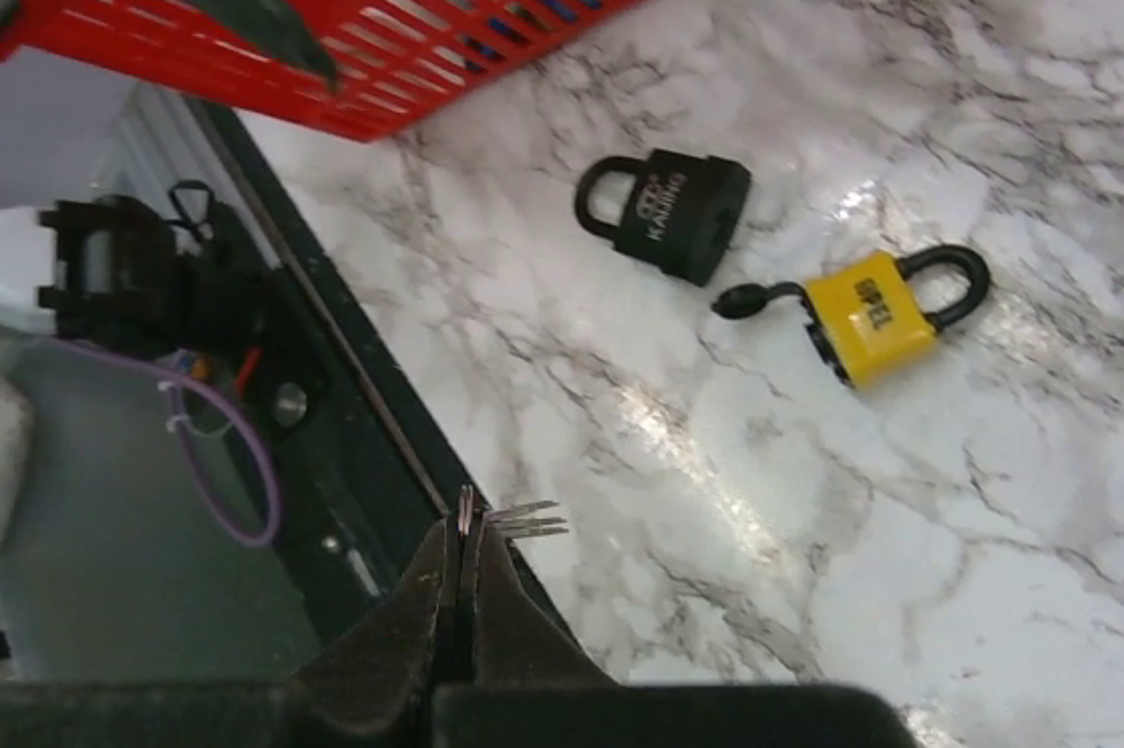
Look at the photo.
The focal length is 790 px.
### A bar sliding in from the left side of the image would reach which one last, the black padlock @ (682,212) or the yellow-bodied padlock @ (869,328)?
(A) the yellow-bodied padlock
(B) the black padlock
(A) the yellow-bodied padlock

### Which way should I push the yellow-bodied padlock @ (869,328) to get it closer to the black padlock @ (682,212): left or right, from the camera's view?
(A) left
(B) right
(A) left

